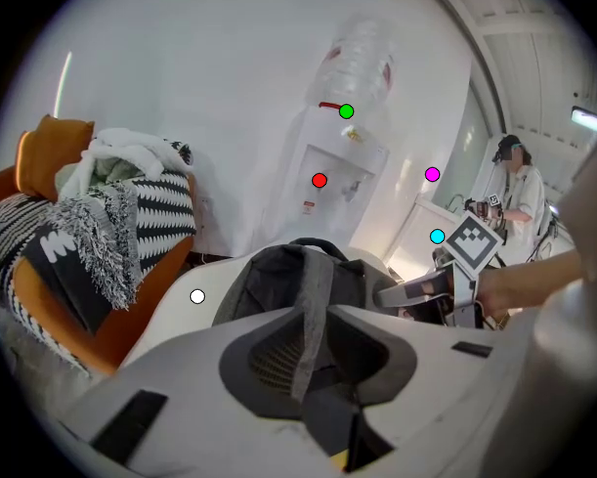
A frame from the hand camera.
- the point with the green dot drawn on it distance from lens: 329 millimetres.
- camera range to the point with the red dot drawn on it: 380 millimetres.
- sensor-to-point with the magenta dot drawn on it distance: 821 millimetres.
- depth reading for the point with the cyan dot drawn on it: 738 millimetres.
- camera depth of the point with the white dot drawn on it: 229 millimetres.
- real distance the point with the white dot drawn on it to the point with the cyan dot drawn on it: 1204 millimetres.
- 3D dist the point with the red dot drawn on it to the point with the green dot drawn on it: 227 millimetres.
